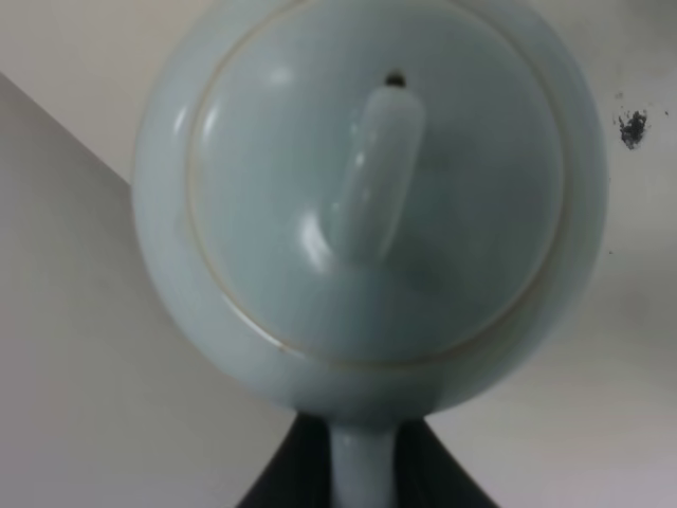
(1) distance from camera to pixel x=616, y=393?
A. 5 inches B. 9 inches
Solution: B
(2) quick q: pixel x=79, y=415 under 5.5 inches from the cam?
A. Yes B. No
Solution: B
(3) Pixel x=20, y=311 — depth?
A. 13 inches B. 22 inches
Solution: A
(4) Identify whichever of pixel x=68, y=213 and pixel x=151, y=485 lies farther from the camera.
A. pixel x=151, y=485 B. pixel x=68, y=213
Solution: B
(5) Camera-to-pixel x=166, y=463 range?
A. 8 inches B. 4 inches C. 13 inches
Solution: C
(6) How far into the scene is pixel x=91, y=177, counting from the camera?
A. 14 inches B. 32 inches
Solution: A
